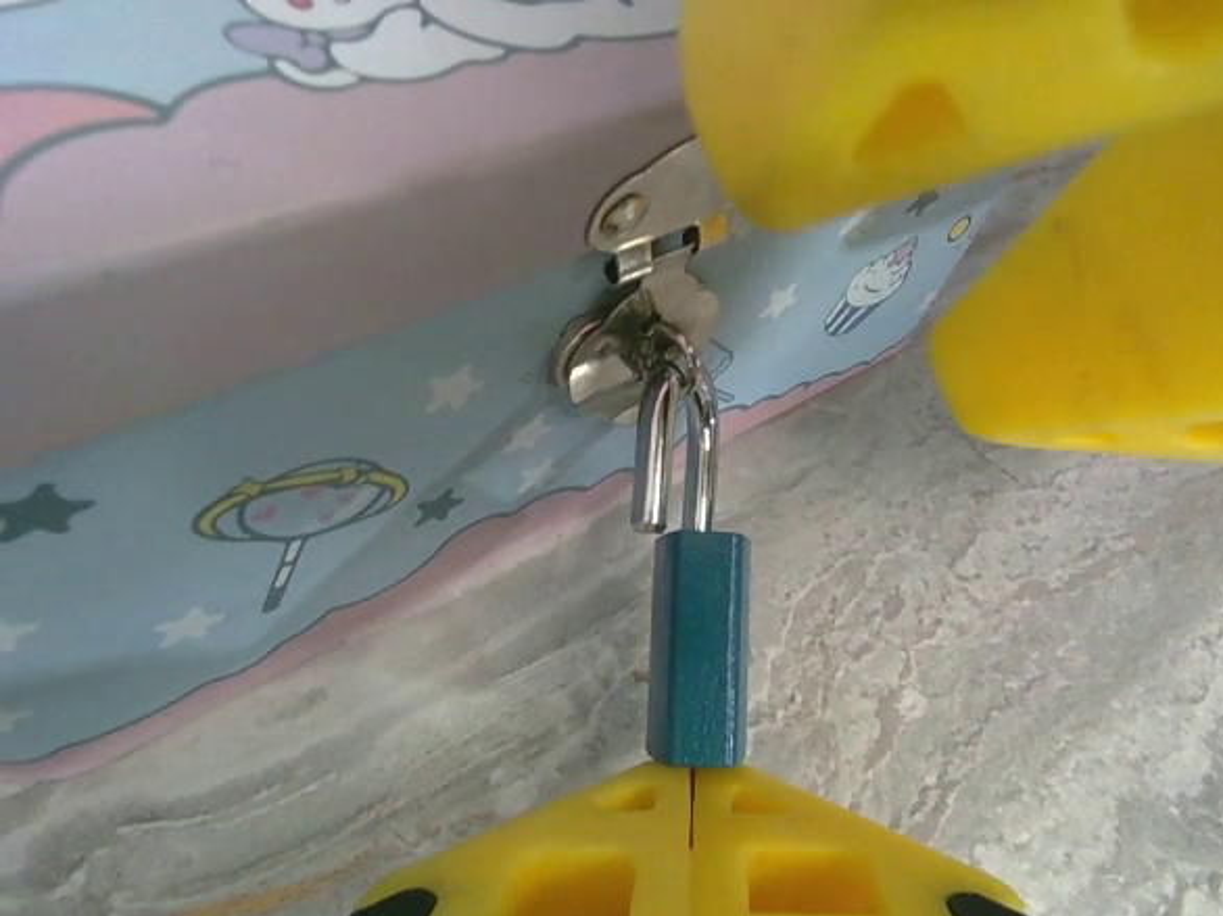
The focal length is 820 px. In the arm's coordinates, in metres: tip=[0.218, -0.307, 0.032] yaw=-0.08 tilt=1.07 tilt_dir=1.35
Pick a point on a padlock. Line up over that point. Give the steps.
Padlock: at (693, 647)
Spot straight below the gripper: (680, 804)
Error right in the picture: about -0.002 m
Error up in the picture: about 0.013 m
Picture right, in the arm's axes = (cos(yaw), sin(yaw)) = (cos(-0.08), sin(-0.08)) = (0.997, -0.080)
Picture up, in the arm's axes = (-sin(yaw), cos(yaw)) = (0.080, 0.997)
Move = error right * picture right + error up * picture up = -0.002 * (0.997, -0.080) + 0.013 * (0.080, 0.997) = (-0.001, 0.013) m
New position = tip + move = (0.218, -0.307) + (-0.001, 0.013) = (0.217, -0.294) m
Distance to move = sqrt((-0.001)^2 + 0.013^2) = 0.013 m
Lined up before moving (within 0.02 m)? 0.013 < 0.02, so yes
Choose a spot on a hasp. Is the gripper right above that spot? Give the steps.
Hasp: at (637, 347)
Spot straight below the gripper: (680, 804)
Error right in the picture: about -0.012 m
Error up in the picture: about 0.041 m
Picture right, in the arm's axes = (cos(yaw), sin(yaw)) = (cos(-0.08), sin(-0.08)) = (0.997, -0.080)
Picture up, in the arm's axes = (-sin(yaw), cos(yaw)) = (0.080, 0.997)
Move = error right * picture right + error up * picture up = -0.012 * (0.997, -0.080) + 0.041 * (0.080, 0.997) = (-0.009, 0.042) m
New position = tip + move = (0.218, -0.307) + (-0.009, 0.042) = (0.209, -0.265) m
Distance to move = sqrt((-0.009)^2 + 0.042^2) = 0.043 m
Lined up (within 0.02 m)? 0.043 >= 0.02, so no
